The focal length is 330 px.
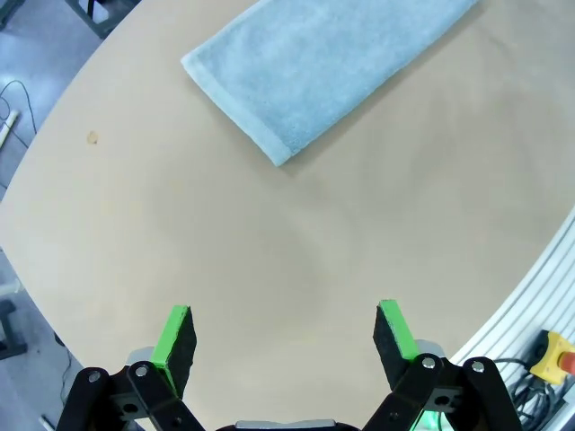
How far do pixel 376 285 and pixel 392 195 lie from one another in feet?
0.311

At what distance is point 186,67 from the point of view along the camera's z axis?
0.334 meters

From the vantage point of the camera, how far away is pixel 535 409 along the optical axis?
425 millimetres

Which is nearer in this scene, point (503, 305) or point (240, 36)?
point (240, 36)

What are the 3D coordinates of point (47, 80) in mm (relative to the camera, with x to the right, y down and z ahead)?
(-1285, -753, 1291)

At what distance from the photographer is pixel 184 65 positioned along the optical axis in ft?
1.095

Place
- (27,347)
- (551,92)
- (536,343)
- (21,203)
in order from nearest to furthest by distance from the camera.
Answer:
1. (551,92)
2. (21,203)
3. (536,343)
4. (27,347)

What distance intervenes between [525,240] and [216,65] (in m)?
0.406

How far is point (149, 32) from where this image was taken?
0.339 m

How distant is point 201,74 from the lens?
13.12 inches

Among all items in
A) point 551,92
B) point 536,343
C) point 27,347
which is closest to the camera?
point 551,92

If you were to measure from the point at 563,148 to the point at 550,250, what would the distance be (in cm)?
21.8

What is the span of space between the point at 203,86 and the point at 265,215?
0.527ft

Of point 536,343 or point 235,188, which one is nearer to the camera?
point 235,188

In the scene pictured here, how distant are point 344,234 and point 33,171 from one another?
0.431 meters

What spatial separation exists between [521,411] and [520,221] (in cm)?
44.1

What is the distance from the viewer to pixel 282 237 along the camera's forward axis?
13.10 inches

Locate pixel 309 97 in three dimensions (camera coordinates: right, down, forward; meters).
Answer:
(0.023, -0.129, 0.323)

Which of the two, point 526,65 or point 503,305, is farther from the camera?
point 503,305

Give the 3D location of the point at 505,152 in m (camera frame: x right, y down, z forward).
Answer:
(0.246, -0.078, 0.305)

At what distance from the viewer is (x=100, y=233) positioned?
0.354 meters

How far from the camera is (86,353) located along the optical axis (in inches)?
14.35

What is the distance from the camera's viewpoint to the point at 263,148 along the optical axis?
329 millimetres
